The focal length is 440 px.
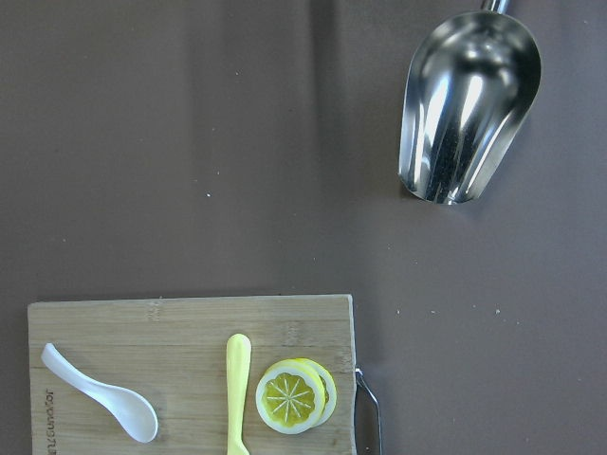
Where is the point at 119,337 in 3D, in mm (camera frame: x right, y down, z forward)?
(-177, 107, 421)

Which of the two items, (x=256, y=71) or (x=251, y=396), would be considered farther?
(x=256, y=71)

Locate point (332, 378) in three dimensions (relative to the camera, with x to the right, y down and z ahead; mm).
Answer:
(24, 131, 376)

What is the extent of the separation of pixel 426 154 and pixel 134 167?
0.927 ft

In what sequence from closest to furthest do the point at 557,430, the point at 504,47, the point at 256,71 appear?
the point at 504,47
the point at 557,430
the point at 256,71

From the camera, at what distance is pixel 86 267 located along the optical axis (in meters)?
0.449

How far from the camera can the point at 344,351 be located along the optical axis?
1.232ft

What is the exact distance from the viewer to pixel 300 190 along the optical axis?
0.403 metres

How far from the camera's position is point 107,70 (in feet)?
1.474

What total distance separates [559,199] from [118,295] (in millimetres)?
413

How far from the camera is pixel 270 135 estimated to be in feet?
1.347

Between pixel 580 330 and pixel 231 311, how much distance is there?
0.292 metres

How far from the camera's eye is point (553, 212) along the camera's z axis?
1.174ft

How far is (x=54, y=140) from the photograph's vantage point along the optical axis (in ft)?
1.512

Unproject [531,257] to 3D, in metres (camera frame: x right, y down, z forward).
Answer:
(0.187, 0.026, 0.361)

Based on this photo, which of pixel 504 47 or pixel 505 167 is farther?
pixel 505 167

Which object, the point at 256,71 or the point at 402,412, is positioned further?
the point at 256,71

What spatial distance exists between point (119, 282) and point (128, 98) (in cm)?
18.6

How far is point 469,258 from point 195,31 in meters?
0.333

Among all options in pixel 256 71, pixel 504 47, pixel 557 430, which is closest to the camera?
pixel 504 47

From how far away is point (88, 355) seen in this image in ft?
1.399

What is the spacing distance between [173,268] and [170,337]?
6.6 cm

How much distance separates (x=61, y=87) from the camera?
0.461 meters
